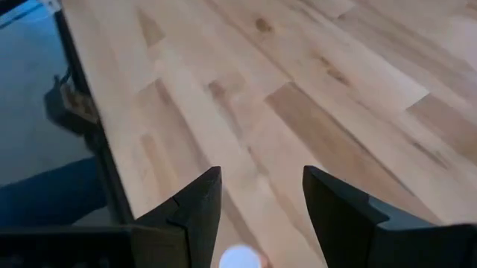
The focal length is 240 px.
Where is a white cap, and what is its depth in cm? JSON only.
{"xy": [242, 254], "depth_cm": 15.1}
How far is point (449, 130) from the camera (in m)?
0.219
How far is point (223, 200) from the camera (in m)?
0.234
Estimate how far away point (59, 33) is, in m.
0.430
